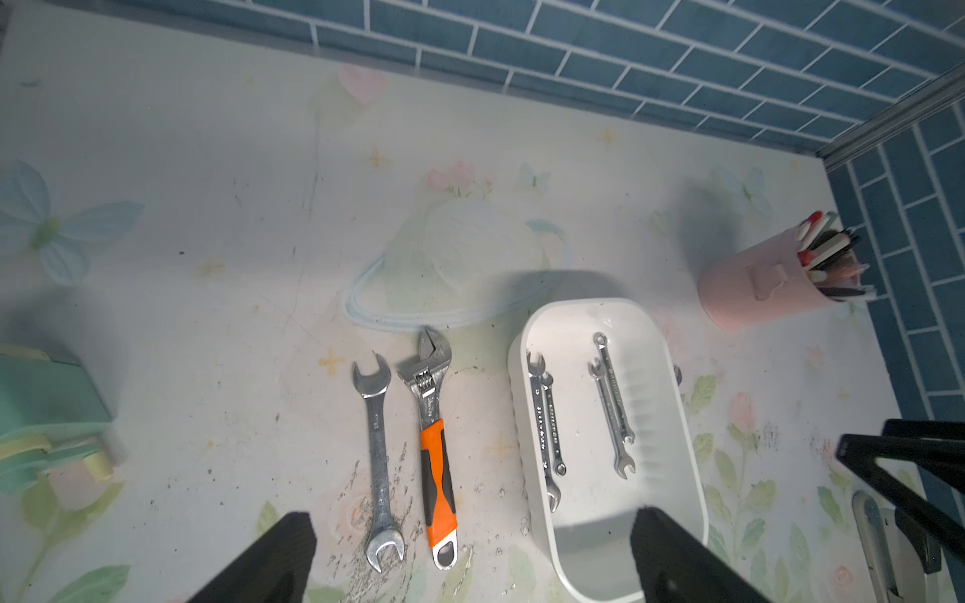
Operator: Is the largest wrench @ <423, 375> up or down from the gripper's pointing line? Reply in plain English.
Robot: In gripper coordinates, the vertical direction toward the largest wrench @ <423, 375> is down.
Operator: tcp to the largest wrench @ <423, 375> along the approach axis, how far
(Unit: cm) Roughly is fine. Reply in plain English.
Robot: Ignoring sideways offset, the largest wrench @ <423, 375> is ahead of the fingertips along the gripper's axis by 21 centimeters.
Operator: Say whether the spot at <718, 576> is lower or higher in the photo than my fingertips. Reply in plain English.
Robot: The spot at <718, 576> is lower in the photo.
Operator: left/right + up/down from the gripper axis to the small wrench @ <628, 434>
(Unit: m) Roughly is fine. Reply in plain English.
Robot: Aligning the claw with the small wrench @ <628, 434> in gripper coordinates takes 0.18 meters to the right and 0.19 meters down.
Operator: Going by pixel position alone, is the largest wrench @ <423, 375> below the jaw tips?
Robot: Nope.
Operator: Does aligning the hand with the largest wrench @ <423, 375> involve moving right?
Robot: Nope
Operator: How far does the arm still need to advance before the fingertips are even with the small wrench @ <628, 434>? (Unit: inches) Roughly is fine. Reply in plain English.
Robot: Projected onto the approach axis, the distance from the fingertips to the small wrench @ <628, 434> comes to 9 inches.
